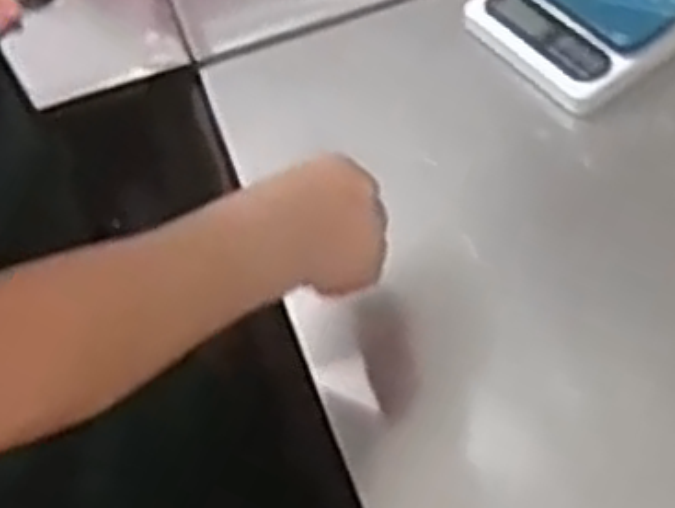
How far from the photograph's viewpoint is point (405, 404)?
81.3cm

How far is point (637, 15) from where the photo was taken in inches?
33.70

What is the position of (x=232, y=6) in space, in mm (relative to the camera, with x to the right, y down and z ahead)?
(-81, -193, 958)

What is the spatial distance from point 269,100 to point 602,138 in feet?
0.819

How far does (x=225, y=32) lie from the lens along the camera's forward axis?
0.946 m

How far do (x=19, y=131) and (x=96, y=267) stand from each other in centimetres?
8.4

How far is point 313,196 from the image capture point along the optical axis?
0.678 m

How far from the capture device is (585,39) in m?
0.863

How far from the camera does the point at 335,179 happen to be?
2.287ft

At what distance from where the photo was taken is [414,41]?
0.909 meters

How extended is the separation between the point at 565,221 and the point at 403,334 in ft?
0.426

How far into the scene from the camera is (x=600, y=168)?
81.7 centimetres

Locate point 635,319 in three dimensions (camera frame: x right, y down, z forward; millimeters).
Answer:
(189, 42, 771)

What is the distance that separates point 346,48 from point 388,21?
39 mm

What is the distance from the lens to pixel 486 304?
797mm

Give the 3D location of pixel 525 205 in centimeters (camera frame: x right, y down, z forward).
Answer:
(12.6, -3.3, 81.9)
